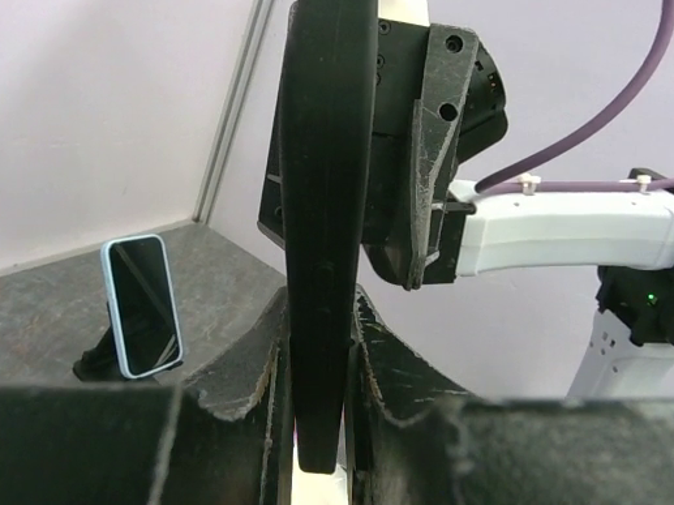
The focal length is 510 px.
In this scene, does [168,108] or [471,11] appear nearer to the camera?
[471,11]

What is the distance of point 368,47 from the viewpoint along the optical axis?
0.075m

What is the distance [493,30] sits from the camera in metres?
0.761

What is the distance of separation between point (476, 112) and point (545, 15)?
54.2cm

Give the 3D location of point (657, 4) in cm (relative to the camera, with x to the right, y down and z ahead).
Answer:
(42.8, -33.0, 66.9)

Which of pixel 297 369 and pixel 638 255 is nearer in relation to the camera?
pixel 297 369

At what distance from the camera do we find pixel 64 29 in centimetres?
63.1

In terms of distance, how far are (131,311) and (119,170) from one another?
1.245ft

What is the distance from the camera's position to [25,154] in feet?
2.218

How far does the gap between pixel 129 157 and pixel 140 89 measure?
0.385ft

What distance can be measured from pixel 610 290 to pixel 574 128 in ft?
1.235

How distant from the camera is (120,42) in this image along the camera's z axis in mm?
712

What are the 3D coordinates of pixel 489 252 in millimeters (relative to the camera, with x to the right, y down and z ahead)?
(106, 0, 357)

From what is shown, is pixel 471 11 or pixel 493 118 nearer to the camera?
pixel 493 118

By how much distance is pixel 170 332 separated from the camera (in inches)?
23.04

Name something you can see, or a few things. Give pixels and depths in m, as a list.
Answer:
- small dark stand (98,359): 0.612 m
- black phone (327,152): 0.078 m

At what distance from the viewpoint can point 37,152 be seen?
68.9 centimetres

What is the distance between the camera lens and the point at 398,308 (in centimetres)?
93.5
